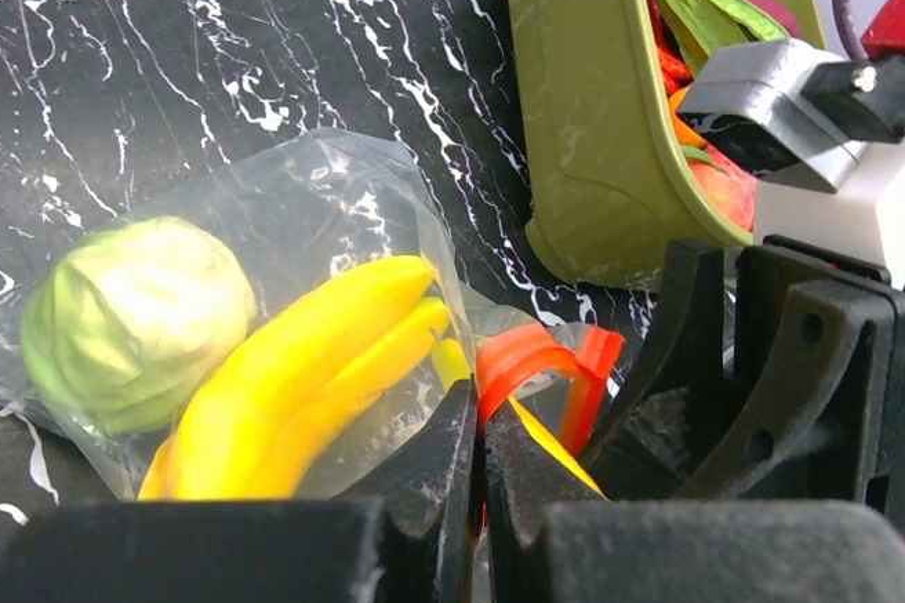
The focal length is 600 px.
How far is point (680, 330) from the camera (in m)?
0.198
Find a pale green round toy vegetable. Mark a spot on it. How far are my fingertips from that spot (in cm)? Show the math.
Where the fingertips would meet: pixel (479, 394), depth ≈ 14.9 cm
Pale green round toy vegetable: pixel (138, 313), depth ≈ 24.3 cm
Ahead = object depth − fingertip depth = 24.3 − 14.9 = 9.4 cm
Right of the fingertips ≈ -14.1 cm
Down from the fingertips ≈ -2.1 cm
Distance = √(ahead² + right² + down²) = √(9.4² + (-14.1)² + (-2.1)²) = 17.1 cm
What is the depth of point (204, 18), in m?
0.383
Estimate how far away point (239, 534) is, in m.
0.034
